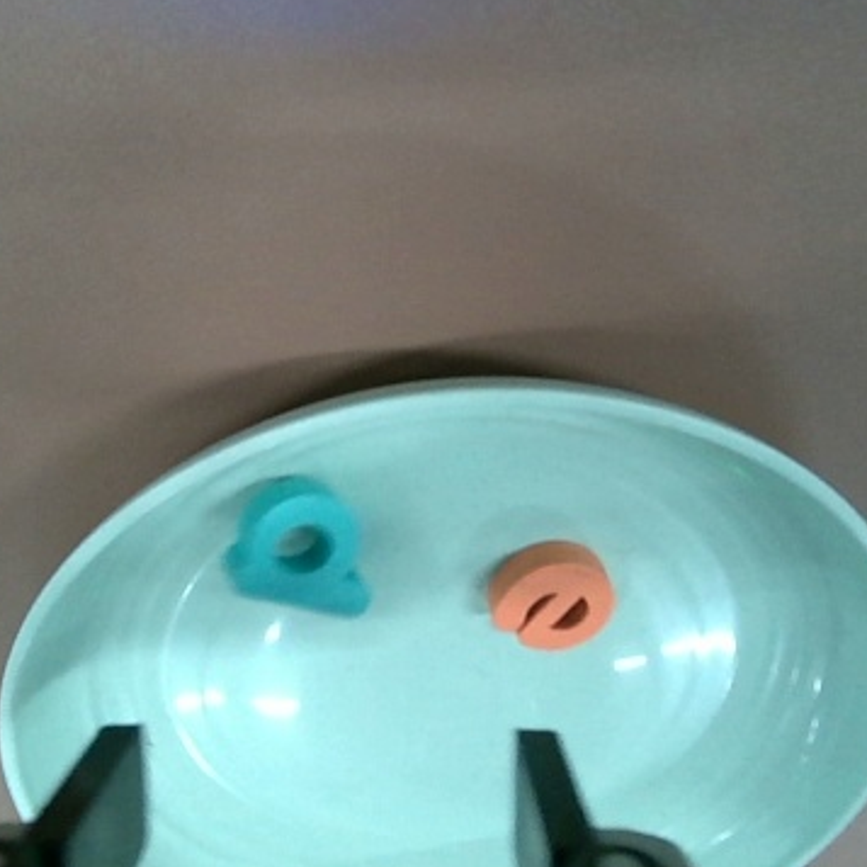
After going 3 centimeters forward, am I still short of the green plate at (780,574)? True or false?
true

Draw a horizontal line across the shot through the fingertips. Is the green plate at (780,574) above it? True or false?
true

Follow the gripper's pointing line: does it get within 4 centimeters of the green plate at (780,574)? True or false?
false

